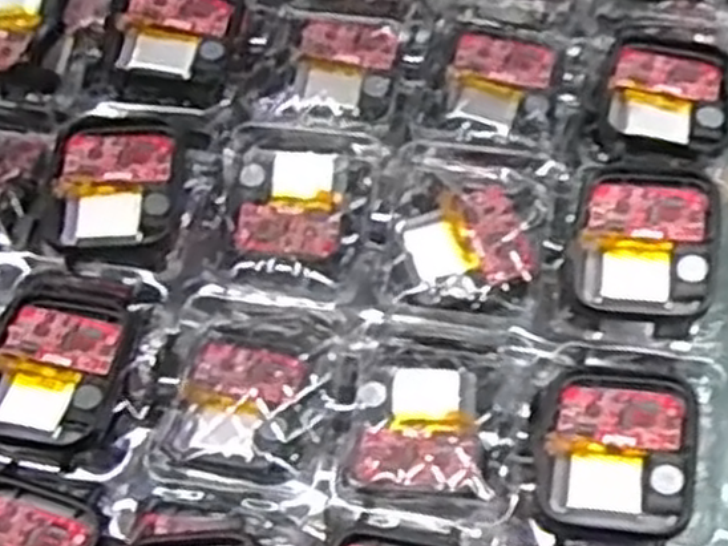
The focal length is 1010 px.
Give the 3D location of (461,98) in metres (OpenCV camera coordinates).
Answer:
(0.030, -0.053, 0.313)

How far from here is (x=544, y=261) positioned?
28.2 cm

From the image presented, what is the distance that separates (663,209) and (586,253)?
0.024 m

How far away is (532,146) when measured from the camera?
0.976ft

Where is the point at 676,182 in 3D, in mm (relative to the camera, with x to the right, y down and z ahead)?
(85, -24, 274)

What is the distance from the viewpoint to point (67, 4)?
32.2cm

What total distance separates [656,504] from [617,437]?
0.019 meters

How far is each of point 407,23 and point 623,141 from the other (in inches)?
3.21

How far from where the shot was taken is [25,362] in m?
0.269

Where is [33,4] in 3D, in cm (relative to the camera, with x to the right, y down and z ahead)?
(-10.1, -8.2, 32.2)

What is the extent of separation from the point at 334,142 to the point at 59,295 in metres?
0.091

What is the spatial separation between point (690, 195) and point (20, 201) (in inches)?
7.51

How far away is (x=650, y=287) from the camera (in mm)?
266

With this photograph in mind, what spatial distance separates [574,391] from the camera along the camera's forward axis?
254 mm

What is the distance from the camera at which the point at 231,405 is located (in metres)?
0.270

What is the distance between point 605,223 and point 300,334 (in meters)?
0.088

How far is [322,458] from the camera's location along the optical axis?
0.261 meters

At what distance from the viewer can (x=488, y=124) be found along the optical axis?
302 mm
